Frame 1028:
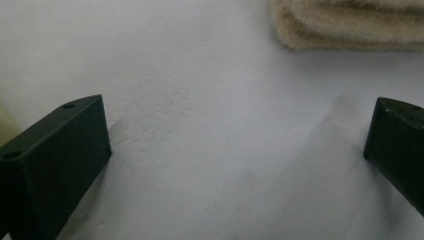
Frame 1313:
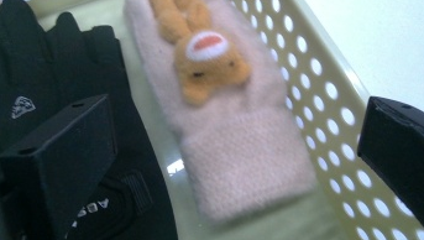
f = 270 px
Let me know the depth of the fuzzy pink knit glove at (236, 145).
About 15.1 centimeters

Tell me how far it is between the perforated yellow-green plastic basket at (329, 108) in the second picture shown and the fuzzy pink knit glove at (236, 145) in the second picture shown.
About 5.4 centimeters

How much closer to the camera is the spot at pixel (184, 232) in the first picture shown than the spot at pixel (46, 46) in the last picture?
10.1 centimeters

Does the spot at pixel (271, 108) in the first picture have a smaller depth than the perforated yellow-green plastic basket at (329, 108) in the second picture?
Yep

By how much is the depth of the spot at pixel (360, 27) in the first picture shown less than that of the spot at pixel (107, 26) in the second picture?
10.8 centimeters

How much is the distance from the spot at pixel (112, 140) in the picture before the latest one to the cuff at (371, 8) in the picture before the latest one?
About 10.1 centimeters

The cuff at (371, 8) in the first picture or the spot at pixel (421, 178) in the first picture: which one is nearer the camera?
The spot at pixel (421, 178) in the first picture

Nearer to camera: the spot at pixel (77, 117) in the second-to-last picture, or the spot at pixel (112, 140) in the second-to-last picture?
The spot at pixel (77, 117) in the second-to-last picture

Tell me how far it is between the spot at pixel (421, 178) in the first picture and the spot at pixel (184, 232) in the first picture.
About 6.7 centimeters

